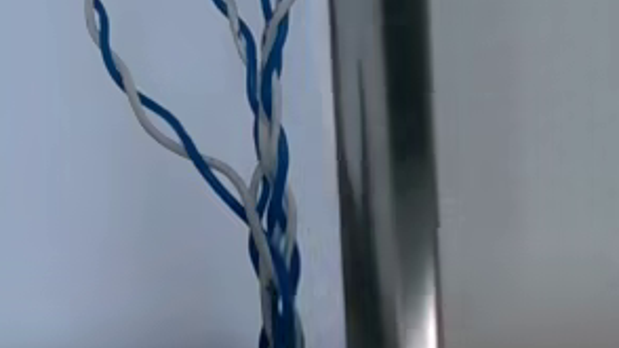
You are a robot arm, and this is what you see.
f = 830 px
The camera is 0.231 m above the tabletop.
